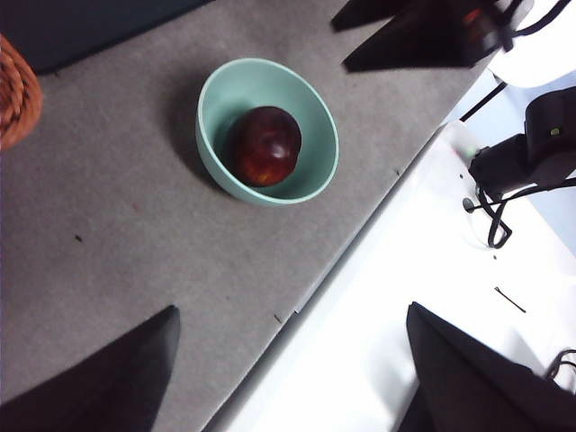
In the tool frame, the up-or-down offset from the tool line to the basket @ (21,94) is 5.5 cm up.
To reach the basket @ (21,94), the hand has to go left.
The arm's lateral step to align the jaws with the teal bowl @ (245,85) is 4.3 cm left.
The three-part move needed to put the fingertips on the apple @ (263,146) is 2.5 cm left, 1.3 cm up and 20.2 cm forward.
